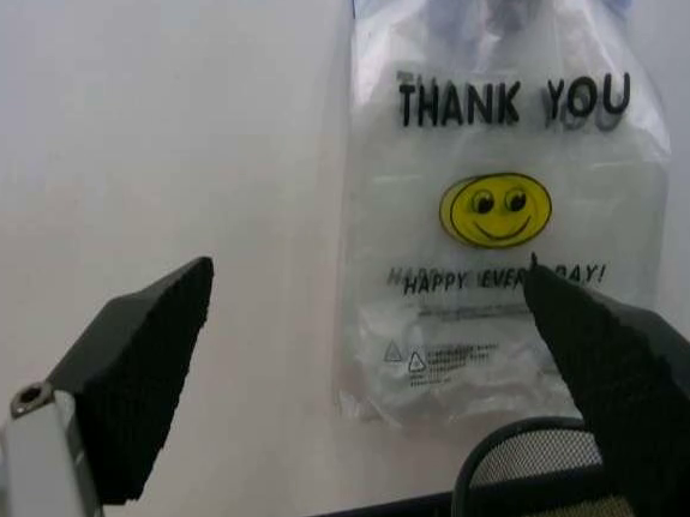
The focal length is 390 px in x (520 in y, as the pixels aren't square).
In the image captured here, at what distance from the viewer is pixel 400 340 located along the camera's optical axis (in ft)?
1.366

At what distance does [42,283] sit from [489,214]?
0.469 meters

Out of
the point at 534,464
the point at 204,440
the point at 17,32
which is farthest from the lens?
the point at 534,464

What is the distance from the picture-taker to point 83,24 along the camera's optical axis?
0.350 meters

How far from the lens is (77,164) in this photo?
37.3 cm

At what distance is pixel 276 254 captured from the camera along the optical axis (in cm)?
43.5

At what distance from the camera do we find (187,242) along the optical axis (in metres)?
0.412

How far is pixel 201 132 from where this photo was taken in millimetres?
391

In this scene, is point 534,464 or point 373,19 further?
point 534,464

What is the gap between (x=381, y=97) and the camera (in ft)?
1.220

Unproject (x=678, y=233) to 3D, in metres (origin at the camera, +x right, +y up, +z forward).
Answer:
(0.456, 0.025, 0.547)

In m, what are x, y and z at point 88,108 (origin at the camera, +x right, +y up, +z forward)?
(-0.245, 0.108, 0.365)

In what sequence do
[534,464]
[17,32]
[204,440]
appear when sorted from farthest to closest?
[534,464]
[204,440]
[17,32]

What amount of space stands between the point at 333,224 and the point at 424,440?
0.260 m

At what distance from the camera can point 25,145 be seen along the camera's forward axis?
0.360 m

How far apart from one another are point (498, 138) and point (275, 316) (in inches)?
11.04

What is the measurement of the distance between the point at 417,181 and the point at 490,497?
0.396 meters

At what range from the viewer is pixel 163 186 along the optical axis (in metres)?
0.395

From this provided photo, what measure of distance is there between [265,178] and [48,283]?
0.786 feet

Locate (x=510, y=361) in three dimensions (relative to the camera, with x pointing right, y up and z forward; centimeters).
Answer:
(18.1, -8.5, 43.0)

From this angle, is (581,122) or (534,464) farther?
(534,464)

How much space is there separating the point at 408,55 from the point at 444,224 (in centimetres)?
13.3

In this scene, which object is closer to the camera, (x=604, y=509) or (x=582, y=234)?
(x=582, y=234)
